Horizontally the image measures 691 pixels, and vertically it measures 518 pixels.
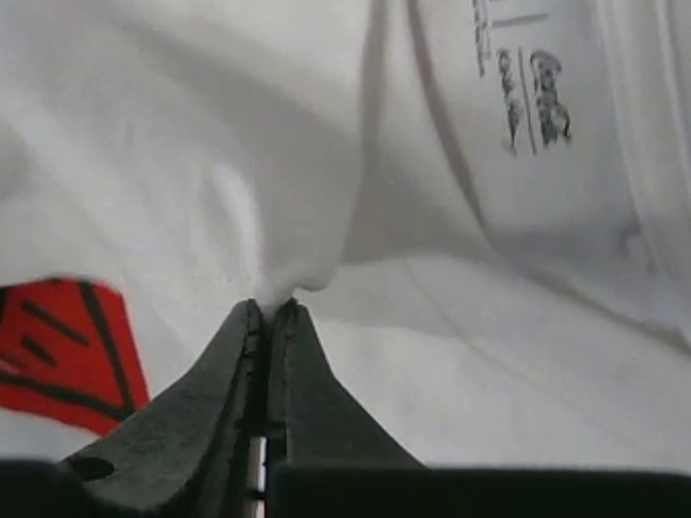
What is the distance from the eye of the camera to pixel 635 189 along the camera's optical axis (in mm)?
149

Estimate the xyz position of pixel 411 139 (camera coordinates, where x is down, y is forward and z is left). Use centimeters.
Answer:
(-2.4, 16.2, -1.3)

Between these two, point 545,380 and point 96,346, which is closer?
point 545,380

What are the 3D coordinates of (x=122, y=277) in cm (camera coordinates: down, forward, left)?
(0.5, 21.0, 5.9)

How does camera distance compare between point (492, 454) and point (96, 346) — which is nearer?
point (492, 454)

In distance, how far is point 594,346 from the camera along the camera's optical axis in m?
0.17

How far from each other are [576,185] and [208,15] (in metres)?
0.09

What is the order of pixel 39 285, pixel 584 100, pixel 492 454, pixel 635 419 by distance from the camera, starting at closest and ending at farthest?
1. pixel 584 100
2. pixel 635 419
3. pixel 492 454
4. pixel 39 285

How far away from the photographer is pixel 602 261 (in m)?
0.16

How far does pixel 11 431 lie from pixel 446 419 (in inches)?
7.00

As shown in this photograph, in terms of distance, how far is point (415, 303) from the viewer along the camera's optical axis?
0.18 metres

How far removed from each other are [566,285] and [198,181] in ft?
0.27

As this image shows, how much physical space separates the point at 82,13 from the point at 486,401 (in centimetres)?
12.9

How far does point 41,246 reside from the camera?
21.8cm

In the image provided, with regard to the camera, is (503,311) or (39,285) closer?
(503,311)

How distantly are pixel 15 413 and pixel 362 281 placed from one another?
0.542ft

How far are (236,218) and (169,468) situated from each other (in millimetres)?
107

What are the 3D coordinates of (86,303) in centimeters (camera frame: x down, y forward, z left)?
(1.3, 22.9, 7.5)

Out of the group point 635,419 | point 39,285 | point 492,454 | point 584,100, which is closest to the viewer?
point 584,100

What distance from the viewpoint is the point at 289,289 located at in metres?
0.18

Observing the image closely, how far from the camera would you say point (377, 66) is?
0.16m

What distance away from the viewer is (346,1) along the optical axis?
0.507ft

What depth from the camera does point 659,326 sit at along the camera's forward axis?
0.16 meters
